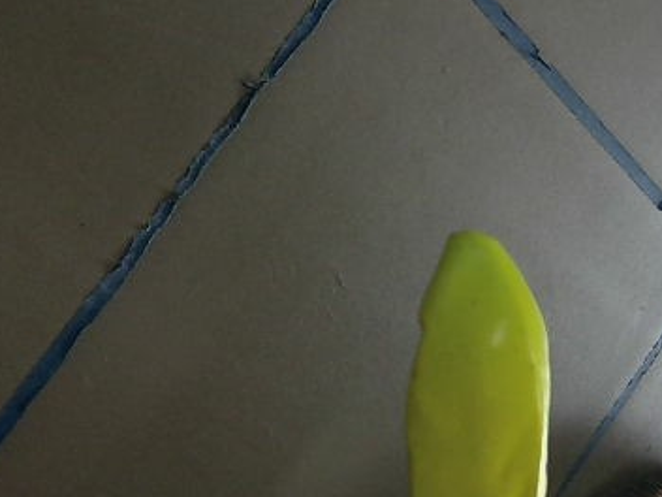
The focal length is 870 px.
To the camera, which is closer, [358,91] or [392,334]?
[358,91]

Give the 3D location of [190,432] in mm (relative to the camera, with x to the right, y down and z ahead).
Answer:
(-70, 92, 464)

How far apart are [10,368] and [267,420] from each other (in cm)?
13.9

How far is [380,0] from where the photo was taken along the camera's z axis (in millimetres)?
416

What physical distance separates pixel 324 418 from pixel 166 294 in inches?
5.15

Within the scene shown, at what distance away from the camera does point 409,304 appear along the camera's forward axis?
0.50m

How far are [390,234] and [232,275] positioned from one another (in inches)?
3.55

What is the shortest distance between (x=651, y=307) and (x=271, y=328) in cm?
30.4

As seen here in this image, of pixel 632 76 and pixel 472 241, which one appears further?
pixel 632 76

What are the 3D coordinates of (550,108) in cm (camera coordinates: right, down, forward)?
(12.7, -8.1, 49.6)

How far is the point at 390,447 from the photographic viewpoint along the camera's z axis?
0.54 m

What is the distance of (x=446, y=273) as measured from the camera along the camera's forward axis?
0.817ft

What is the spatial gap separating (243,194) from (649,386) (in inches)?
15.30

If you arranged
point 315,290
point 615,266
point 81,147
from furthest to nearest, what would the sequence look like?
point 615,266
point 315,290
point 81,147

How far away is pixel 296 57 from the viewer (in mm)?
407

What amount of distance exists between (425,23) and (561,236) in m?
0.18

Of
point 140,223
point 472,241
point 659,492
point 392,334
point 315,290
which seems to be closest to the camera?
point 472,241

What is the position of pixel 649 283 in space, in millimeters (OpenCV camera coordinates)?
(227, 26, 606)

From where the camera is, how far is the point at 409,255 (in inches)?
19.20

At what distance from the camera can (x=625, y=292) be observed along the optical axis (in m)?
0.60

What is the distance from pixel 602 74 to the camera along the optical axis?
0.51 meters

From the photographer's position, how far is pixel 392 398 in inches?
20.68

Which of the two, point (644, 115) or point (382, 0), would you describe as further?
point (644, 115)
